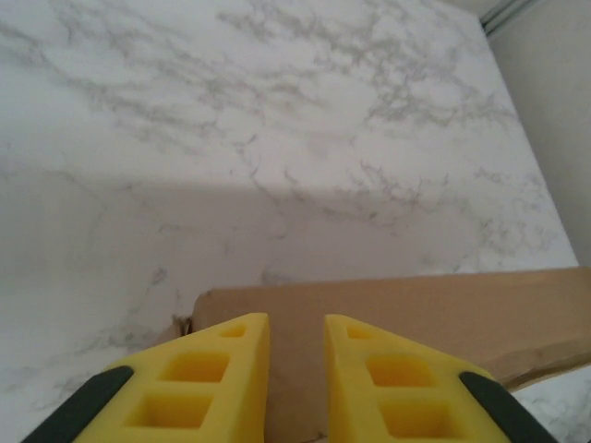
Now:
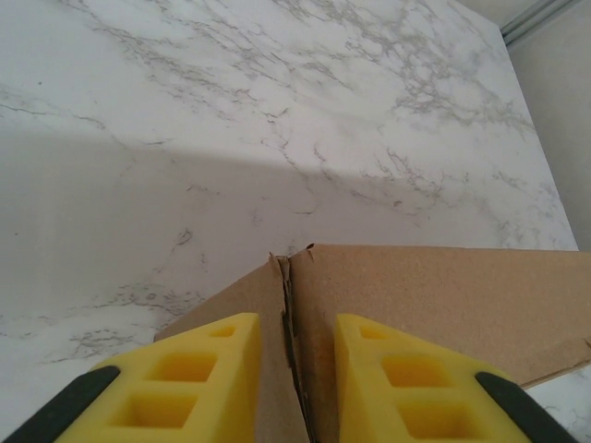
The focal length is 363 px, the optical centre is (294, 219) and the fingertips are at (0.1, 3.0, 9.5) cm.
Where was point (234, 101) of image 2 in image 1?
[200, 136]
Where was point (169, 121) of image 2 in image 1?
[137, 164]
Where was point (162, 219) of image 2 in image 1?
[135, 261]
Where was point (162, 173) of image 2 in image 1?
[132, 217]
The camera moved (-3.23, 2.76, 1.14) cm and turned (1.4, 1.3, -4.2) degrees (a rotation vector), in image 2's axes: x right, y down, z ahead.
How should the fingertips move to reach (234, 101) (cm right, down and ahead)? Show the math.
Match in image 1: (200, 136)
Lens distortion: small
With the camera's turn undone = (200, 136) rotated by (-1.4, -1.3, 4.2) degrees = (198, 138)
Disparity in y = 138 - 101 = 37 px
Pixels from centre = 138 - 219 = -81 px
Depth = (focal length × move down - pixels from centre × move ahead) / disparity = (363 × 2.76 - (-81) × 1.14) / 37 = (1001.88 - (-92.34)) / 37 = 1094.22 / 37 = 29.6 cm
Right of the camera = (x - centre x) × depth / focal length = (234 - 294) × 29.6 / 363 = -4.9 cm
Down from the camera = (y - centre y) × depth / focal length = (101 - 219) × 29.6 / 363 = -9.6 cm
Offset = (right, down, depth) - fingertips = (-4.9, -9.6, 29.6) - (0.1, 3.0, 9.5) = (-5.0, -12.6, 20.1) cm
Would the fingertips close on that exact spot? no
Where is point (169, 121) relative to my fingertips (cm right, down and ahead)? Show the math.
Match in image 1: (137, 164)
Lens distortion: small
With the camera's turn undone = (137, 164) rotated by (-1.4, -1.3, 4.2) degrees = (132, 161)
Disparity in y = 161 - 121 = 40 px
Pixels from centre = 161 - 219 = -58 px
Depth = (focal length × move down - pixels from centre × move ahead) / disparity = (363 × 2.76 - (-58) × 1.14) / 40 = (1001.88 - (-66.12)) / 40 = 1068 / 40 = 26.7 cm
Right of the camera = (x - centre x) × depth / focal length = (169 - 294) × 26.7 / 363 = -9.2 cm
Down from the camera = (y - centre y) × depth / focal length = (121 - 219) × 26.7 / 363 = -7.2 cm
Offset = (right, down, depth) - fingertips = (-9.2, -7.2, 26.7) - (0.1, 3.0, 9.5) = (-9.3, -10.2, 17.2) cm
Would the fingertips close on that exact spot? no
